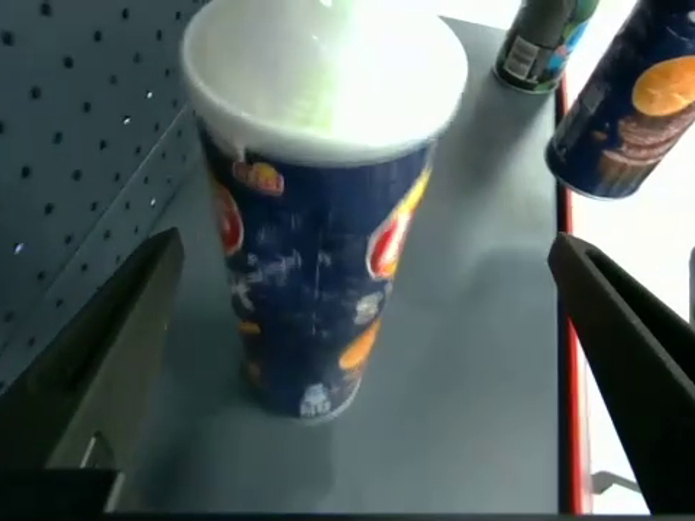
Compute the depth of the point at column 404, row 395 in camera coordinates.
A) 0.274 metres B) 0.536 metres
A) 0.274 metres
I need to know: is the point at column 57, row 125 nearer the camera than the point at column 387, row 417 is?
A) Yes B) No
A) Yes
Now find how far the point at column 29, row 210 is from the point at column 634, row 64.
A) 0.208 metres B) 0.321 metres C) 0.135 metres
B) 0.321 metres
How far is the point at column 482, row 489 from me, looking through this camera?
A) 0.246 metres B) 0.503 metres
A) 0.246 metres
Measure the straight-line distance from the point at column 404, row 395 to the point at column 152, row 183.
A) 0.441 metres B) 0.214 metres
B) 0.214 metres
